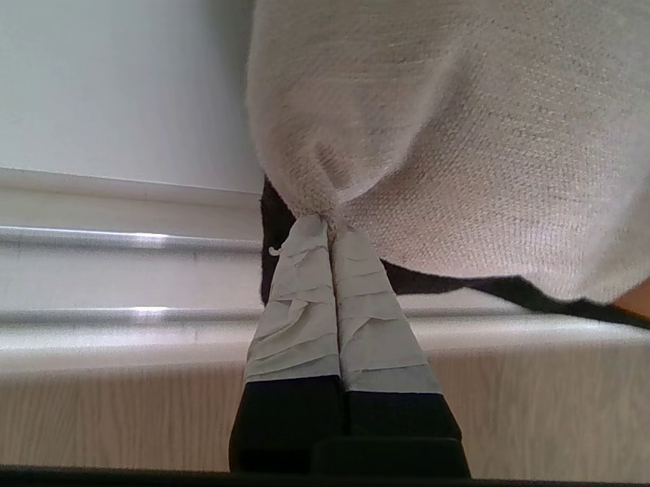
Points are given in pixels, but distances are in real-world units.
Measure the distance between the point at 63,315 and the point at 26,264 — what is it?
0.03 m

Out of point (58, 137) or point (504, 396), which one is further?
point (504, 396)

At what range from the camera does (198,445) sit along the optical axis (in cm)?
33.8

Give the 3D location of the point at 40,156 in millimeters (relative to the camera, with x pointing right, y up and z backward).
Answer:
(-142, 44, -208)

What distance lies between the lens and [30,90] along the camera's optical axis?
0.658 ft

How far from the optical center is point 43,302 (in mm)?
219

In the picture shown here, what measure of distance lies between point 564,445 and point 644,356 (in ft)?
0.58

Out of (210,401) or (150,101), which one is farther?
(210,401)

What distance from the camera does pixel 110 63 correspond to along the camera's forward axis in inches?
8.46

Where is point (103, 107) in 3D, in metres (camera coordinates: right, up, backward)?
(-0.114, 0.070, -0.217)

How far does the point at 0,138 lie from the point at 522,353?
523 mm

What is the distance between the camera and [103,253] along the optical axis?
0.23m

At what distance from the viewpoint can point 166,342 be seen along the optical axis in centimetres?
25.4

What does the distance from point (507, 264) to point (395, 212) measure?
72 millimetres

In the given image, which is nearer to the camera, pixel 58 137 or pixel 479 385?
pixel 58 137

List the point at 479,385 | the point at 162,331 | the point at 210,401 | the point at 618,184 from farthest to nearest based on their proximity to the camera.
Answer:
the point at 479,385, the point at 210,401, the point at 162,331, the point at 618,184

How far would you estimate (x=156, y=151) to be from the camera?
23.5cm

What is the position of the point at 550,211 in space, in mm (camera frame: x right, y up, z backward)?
(86, 12, -177)

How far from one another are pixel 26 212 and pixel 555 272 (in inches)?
9.91

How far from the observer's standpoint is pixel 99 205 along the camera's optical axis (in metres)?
0.23

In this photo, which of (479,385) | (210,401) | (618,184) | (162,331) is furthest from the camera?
(479,385)

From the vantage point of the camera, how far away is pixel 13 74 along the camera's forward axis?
19.6 centimetres
